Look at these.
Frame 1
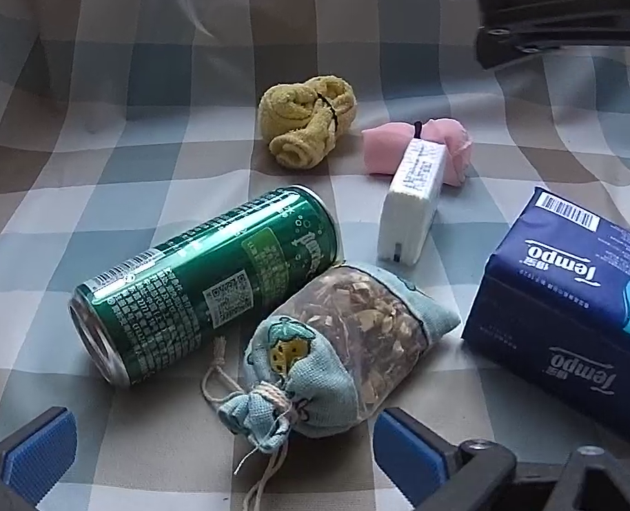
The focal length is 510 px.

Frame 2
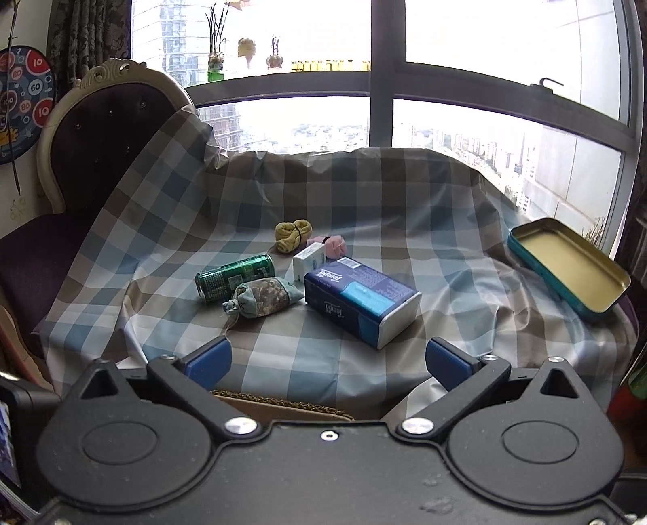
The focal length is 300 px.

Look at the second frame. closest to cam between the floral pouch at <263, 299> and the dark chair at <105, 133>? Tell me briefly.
The floral pouch sits closer.
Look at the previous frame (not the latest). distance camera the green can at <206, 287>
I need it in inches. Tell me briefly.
Estimated at 9.5 inches.
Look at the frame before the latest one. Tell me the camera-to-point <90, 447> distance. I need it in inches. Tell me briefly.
8.5 inches or so.
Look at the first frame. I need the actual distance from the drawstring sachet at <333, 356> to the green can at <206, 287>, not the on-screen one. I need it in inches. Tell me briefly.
Straight line: 2.8 inches.
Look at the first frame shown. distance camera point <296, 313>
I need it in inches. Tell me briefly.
9.1 inches, roughly.
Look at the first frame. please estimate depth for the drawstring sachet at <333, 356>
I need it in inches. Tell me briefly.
8.4 inches or so.
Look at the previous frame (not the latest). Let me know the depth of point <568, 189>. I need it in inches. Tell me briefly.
Close to 16.4 inches.
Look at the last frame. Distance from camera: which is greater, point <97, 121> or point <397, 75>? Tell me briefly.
Point <397, 75> is farther.
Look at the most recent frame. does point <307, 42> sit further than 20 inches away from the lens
yes
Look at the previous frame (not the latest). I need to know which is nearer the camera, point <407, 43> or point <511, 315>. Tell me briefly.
Point <511, 315> sits closer.
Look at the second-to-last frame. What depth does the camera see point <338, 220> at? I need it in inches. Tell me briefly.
Maybe 14.2 inches.
